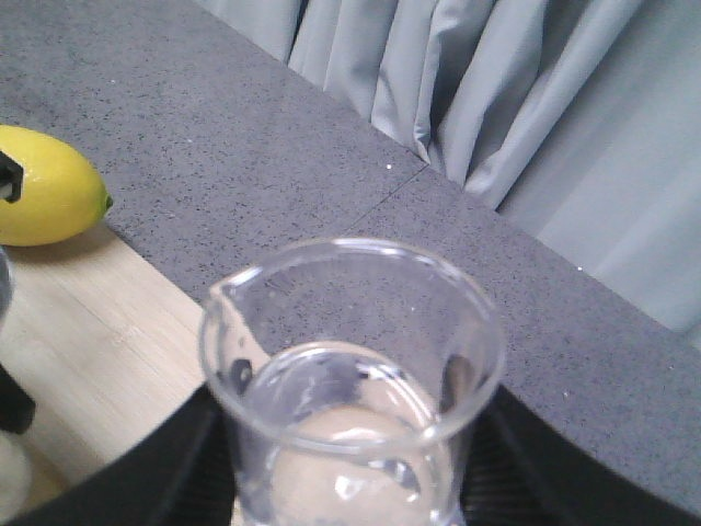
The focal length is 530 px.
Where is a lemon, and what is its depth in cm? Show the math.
Pixel: (64, 197)
Opposite edges: (55, 138), (55, 241)
Size in pixels = 241 - 138 = 103 px
True size ≈ 5.6 cm
Depth = focal length · true size / size in pixels = 530 · 5.6 / 103 = 28.8 cm
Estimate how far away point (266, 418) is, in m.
0.121
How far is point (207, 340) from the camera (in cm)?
11.5
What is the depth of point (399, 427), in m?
0.124
